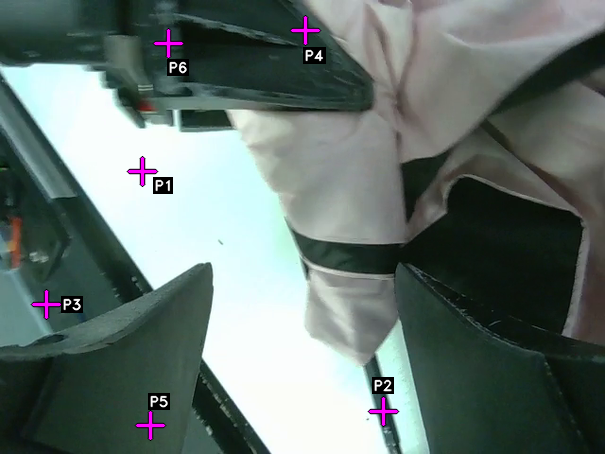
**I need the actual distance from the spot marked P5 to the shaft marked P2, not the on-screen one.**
0.169 metres.

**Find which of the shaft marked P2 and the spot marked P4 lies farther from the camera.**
The shaft marked P2.

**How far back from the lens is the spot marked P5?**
0.090 metres.

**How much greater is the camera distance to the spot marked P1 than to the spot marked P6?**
0.177 metres.

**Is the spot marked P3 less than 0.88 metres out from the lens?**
Yes.

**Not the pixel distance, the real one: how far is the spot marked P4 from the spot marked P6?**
0.056 metres.

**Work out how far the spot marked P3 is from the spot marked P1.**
0.210 metres.

